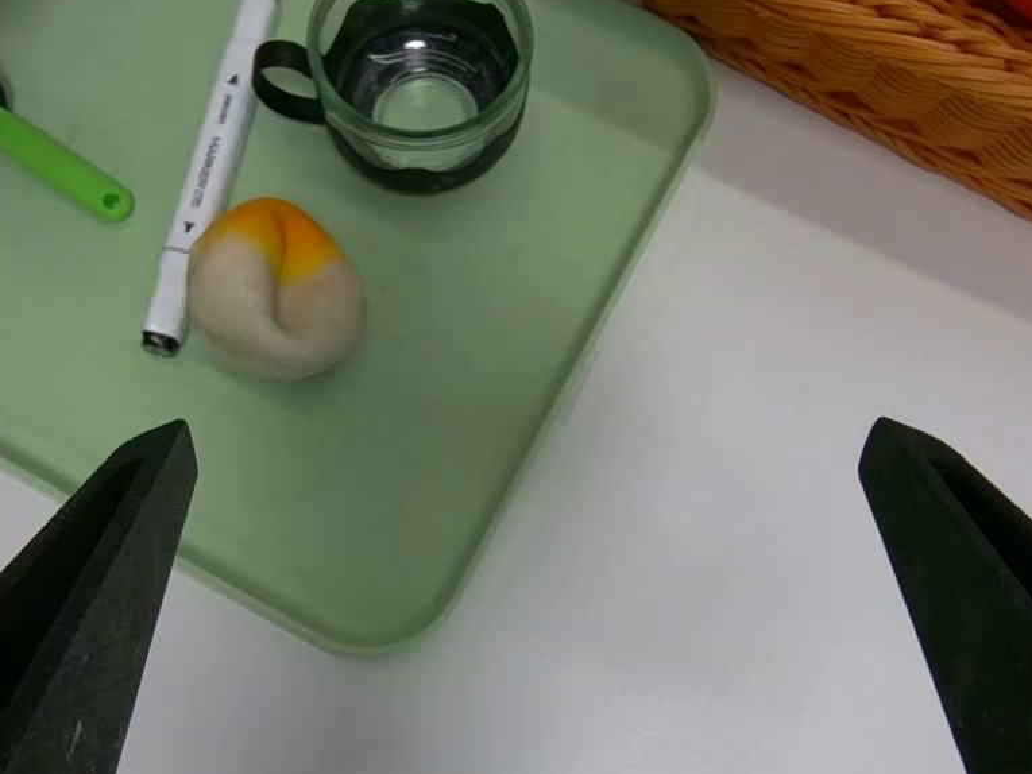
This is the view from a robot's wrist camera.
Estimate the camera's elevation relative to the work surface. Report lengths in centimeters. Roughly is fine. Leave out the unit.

31

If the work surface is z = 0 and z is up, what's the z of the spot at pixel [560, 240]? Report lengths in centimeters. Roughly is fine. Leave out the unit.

0

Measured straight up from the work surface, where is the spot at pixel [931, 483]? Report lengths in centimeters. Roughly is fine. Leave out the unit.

22

